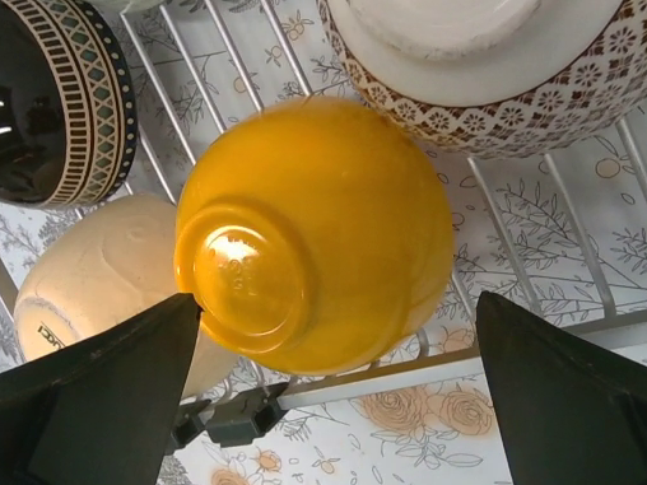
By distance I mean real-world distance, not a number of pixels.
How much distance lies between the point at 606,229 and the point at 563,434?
136mm

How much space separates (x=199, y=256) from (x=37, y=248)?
28.9 cm

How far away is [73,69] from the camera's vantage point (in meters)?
0.211

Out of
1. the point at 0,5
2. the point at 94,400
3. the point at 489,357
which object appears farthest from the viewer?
the point at 0,5

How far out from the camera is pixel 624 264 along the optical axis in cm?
19.9

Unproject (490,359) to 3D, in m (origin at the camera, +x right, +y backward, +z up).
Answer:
(0.045, -0.133, -0.031)

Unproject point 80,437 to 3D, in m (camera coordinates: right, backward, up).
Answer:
(-0.040, -0.084, -0.032)

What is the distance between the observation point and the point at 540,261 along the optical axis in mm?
214

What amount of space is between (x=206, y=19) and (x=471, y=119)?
0.599ft

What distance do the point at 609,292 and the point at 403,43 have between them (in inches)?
5.30

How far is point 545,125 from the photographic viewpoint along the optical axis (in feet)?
0.414

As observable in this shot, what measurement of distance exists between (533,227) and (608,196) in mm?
31

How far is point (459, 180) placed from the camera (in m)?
0.220

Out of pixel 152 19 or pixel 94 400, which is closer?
pixel 94 400

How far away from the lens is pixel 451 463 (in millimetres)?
270

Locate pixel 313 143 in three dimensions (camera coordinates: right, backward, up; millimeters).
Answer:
(-3, -159, 31)

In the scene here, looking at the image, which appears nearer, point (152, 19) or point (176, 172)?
point (152, 19)

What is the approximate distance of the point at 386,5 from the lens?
4.37 inches

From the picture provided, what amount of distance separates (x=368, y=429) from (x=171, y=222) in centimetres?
16.3

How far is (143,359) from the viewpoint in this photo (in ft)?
0.359

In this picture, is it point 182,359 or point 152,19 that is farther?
point 152,19

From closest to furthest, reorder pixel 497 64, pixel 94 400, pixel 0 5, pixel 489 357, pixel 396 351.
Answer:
pixel 94 400 < pixel 497 64 < pixel 489 357 < pixel 0 5 < pixel 396 351

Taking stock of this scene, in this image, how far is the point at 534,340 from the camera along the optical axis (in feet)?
0.336
